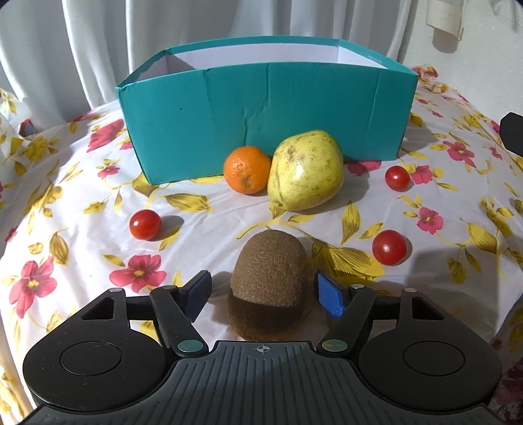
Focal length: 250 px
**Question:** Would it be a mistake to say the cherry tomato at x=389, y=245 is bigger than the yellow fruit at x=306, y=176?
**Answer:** yes

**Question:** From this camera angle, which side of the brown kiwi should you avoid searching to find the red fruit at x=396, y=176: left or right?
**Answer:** left

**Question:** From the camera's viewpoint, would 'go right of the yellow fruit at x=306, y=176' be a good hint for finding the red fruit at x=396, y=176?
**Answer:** yes

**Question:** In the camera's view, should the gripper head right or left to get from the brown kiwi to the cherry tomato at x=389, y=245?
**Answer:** right

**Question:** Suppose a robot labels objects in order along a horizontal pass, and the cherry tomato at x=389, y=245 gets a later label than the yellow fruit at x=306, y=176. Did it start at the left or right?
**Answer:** left

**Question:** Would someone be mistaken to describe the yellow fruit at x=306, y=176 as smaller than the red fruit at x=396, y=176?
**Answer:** yes

